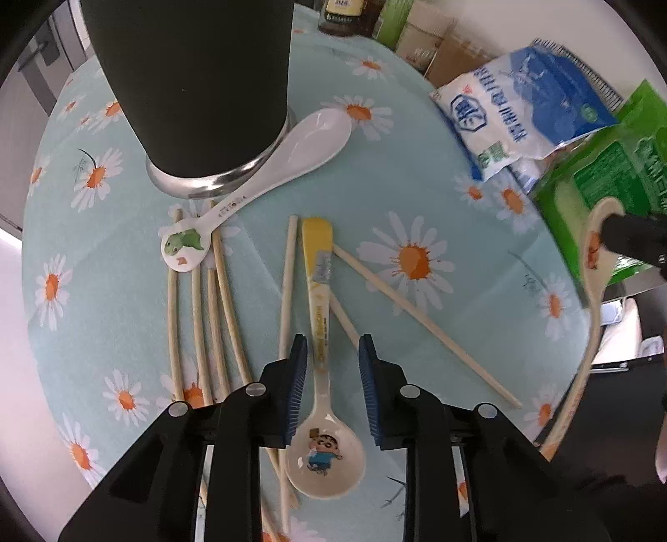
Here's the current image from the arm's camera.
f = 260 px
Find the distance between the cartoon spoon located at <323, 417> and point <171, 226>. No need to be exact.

Roughly 14 centimeters

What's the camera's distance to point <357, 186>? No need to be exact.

Roughly 16 centimeters

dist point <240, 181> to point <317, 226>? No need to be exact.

Roughly 6 centimeters

